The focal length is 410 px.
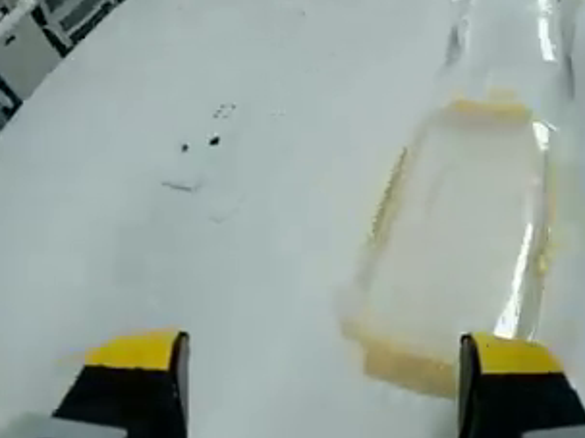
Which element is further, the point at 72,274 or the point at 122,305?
the point at 72,274

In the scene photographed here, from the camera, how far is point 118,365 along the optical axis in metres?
0.091

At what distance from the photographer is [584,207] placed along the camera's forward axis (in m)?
0.207

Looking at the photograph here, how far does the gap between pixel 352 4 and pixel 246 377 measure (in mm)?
402

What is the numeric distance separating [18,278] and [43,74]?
239.4cm

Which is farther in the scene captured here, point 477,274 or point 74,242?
point 74,242

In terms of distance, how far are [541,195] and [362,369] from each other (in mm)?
153

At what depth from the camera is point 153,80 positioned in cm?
49.8

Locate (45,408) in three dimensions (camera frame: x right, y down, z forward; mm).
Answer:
(-215, 175, 280)

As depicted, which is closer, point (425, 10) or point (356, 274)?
point (356, 274)

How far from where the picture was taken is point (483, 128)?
266 millimetres

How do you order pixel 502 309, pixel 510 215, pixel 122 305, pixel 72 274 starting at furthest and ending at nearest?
pixel 72 274 > pixel 122 305 > pixel 510 215 > pixel 502 309

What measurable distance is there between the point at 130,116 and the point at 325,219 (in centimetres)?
31.8

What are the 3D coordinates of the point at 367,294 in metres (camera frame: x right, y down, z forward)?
(0.044, 0.046, 0.240)

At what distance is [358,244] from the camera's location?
0.261m

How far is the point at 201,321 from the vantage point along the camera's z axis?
0.898ft

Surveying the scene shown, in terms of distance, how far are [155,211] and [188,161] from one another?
57 millimetres

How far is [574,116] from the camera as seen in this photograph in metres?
0.239

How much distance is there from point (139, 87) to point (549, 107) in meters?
0.481

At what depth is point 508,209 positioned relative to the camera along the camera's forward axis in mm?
229

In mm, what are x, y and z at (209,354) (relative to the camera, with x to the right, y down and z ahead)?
(-56, 91, 258)

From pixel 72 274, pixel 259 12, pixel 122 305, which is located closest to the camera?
pixel 122 305

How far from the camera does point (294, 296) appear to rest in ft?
0.848
